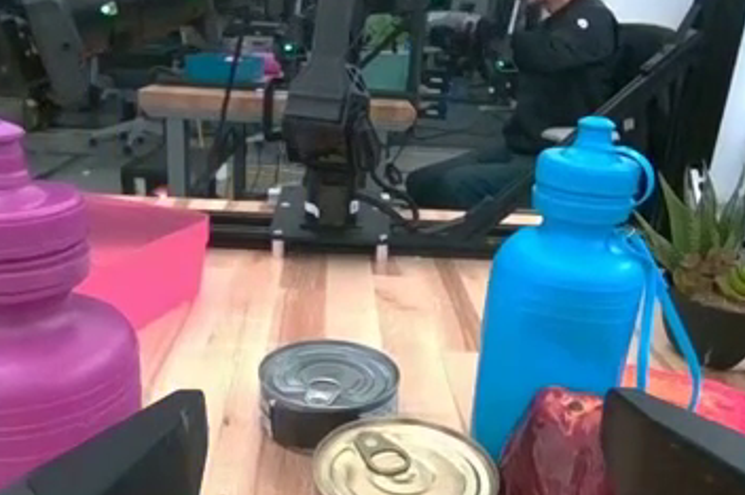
Is the blue bottle @ (x=576, y=282) closer to the left or right edge of the photo? -> right
To centre the purple bottle @ (x=17, y=377) in the photo, should the purple bottle @ (x=17, y=377) be slid left or right, as seen from the camera? -> right
Would an on-camera flash light the purple bottle @ (x=17, y=377) more strongly than the blue bottle @ (x=576, y=282)? -> yes
Would it be wrong to deny that the purple bottle @ (x=17, y=377) is to the right of the blue bottle @ (x=576, y=282), from the camera's perspective? -> no
A rangefinder aimed at the blue bottle @ (x=576, y=282) accidentally measured the purple bottle @ (x=17, y=377) instead. Is the resulting reading for the blue bottle @ (x=576, y=282) too low or too high? -> too low
